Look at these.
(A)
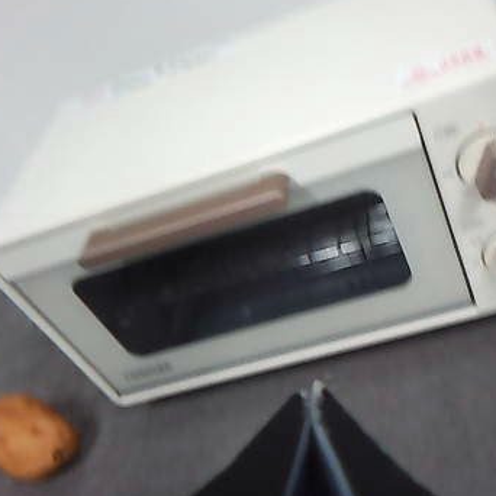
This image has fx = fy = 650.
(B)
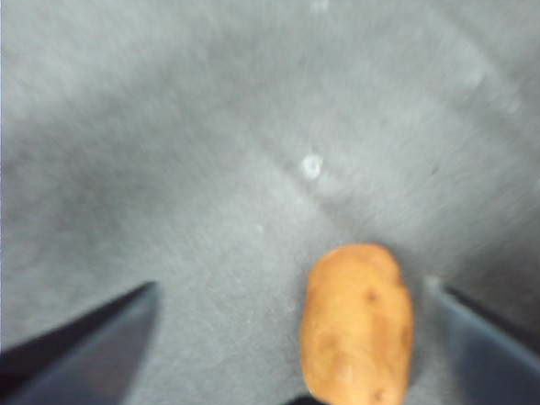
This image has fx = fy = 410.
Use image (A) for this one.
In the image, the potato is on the left.
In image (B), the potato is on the right.
